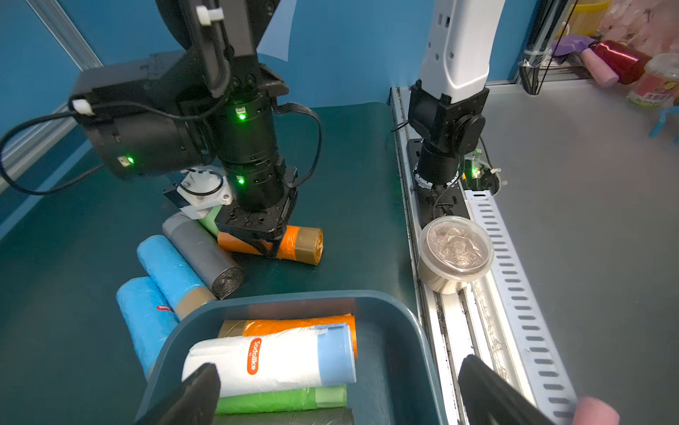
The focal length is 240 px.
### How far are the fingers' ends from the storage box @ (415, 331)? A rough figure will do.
14 cm.

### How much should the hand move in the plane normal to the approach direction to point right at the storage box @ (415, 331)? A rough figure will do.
7 cm right, then 9 cm down.

